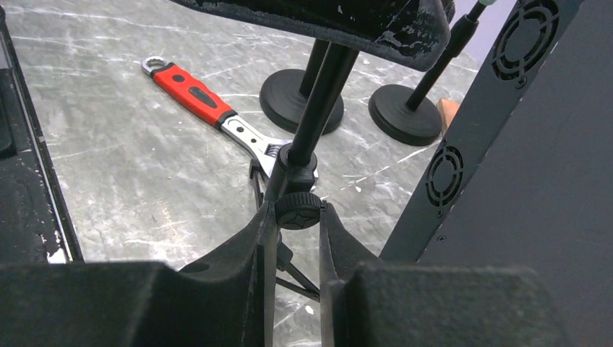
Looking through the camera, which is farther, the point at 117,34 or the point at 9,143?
the point at 117,34

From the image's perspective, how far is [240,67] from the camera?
1.383ft

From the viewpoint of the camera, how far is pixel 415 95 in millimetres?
421

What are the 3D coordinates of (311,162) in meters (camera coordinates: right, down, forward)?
(0.000, -0.004, 0.143)

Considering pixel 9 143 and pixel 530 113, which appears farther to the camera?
pixel 9 143

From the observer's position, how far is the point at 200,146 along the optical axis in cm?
32.9

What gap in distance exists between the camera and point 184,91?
34.9 centimetres

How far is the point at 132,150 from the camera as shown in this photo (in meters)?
0.305

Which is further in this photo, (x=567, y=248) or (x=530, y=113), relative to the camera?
(x=567, y=248)

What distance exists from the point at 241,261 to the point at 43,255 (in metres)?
0.241

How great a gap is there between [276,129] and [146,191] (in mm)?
156

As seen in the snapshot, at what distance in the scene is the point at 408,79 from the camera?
1.700 feet

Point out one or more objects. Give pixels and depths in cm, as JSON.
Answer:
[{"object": "red-handled adjustable wrench", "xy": [194, 95], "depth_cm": 34.7}]

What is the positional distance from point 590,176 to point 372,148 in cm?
24.3

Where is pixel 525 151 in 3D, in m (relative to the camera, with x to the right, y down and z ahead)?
(0.108, -0.011, 0.158)

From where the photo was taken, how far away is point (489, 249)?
0.194 m

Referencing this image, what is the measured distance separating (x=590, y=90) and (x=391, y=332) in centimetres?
17.0

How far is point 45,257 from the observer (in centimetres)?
23.2
